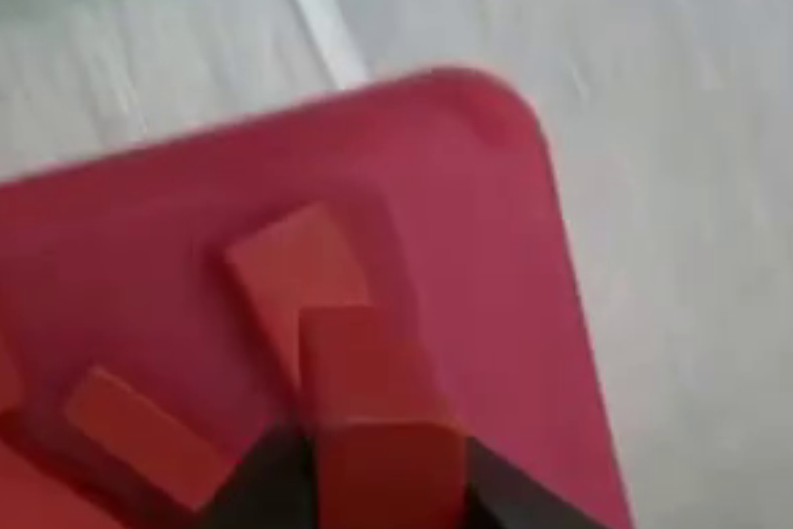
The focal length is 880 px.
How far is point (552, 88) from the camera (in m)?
0.240
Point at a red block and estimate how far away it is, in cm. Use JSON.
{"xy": [389, 438], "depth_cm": 8.5}
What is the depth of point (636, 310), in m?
0.252
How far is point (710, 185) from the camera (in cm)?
25.4
